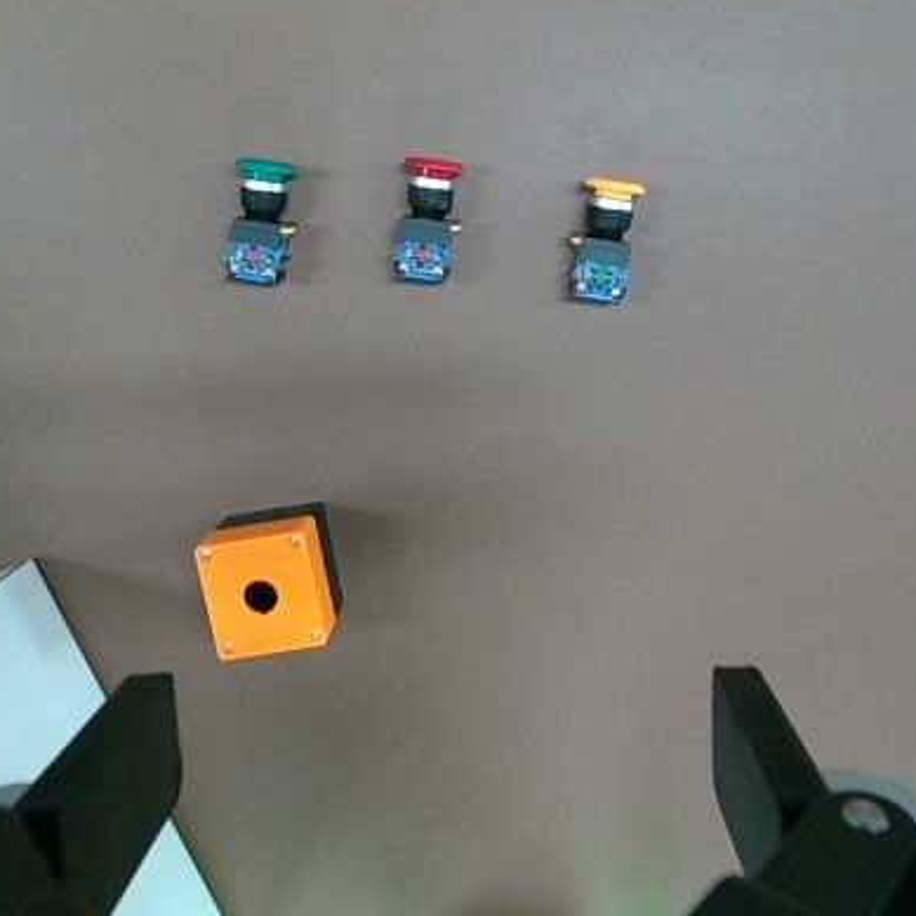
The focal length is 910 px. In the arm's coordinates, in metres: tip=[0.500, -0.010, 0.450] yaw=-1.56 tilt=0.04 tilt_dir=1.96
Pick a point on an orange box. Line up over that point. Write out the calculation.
Orange box: pixel (267, 563)
Spot straight below the gripper: (507, 355)
Offset right in the image ≈ -0.151 m
Offset up in the image ≈ -0.122 m
Image right, in the arm's axes = (cos(yaw), sin(yaw)) = (cos(-1.56), sin(-1.56)) = (0.011, -1.000)
Image up, in the arm's axes = (-sin(yaw), cos(yaw)) = (1.000, 0.011)
Move = offset right · image right + offset up · image up = -0.151 · (0.011, -1.000) + (-0.122) · (1.000, 0.011) = (-0.124, 0.150) m
New position = tip + move = (0.500, -0.010) + (-0.124, 0.150) = (0.376, 0.140) m
Distance to move = √((-0.124)² + 0.150²) = 0.195 m
Lined up already (within 0.02 m)? 0.195 ≥ 0.02, so no
